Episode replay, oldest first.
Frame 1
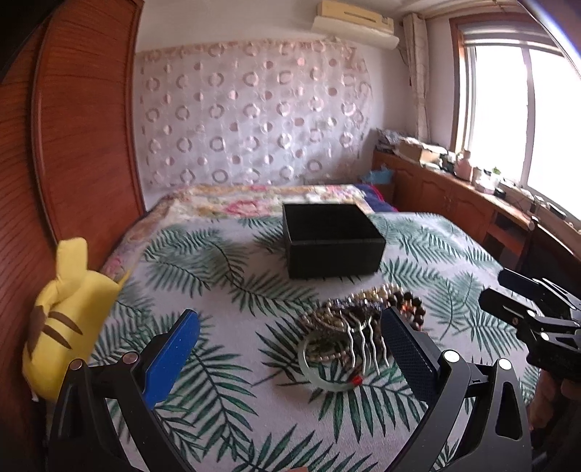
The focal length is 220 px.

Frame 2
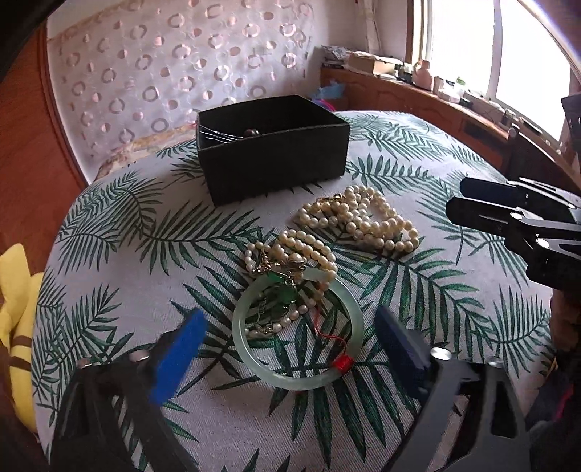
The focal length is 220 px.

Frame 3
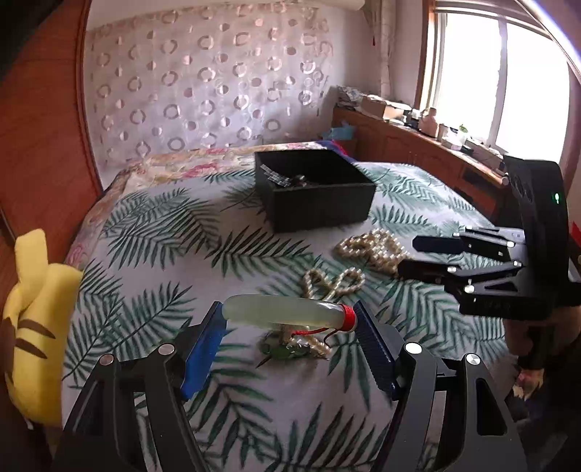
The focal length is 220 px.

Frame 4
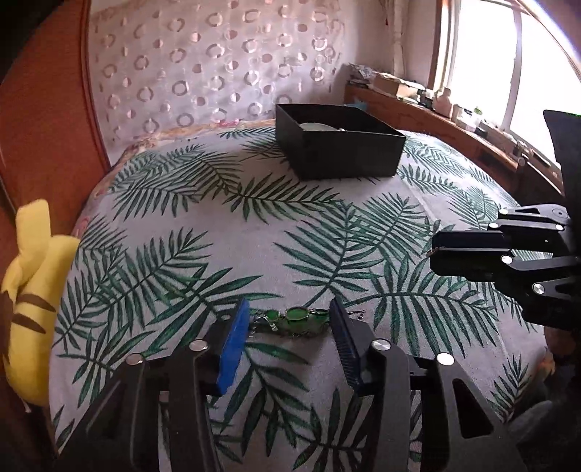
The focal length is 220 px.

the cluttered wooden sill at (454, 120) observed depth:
43.1 in
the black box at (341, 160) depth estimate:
8.5 in
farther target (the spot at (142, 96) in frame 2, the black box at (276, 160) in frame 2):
the spot at (142, 96) in frame 2
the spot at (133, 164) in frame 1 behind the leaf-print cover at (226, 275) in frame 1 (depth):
27.1 in
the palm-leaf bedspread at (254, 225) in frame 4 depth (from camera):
7.0 in
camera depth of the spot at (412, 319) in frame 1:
8.6 in
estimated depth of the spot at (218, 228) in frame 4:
6.9 in
